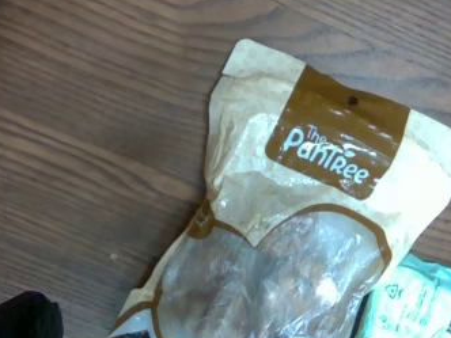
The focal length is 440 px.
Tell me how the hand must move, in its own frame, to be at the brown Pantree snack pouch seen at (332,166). 36 millimeters to the right, 41 millimeters down and 155 millimeters forward
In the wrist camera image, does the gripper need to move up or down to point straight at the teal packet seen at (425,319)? down
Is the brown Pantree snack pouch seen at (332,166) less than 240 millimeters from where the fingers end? yes
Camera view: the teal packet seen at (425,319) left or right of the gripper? right
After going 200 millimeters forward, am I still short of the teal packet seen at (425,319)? no
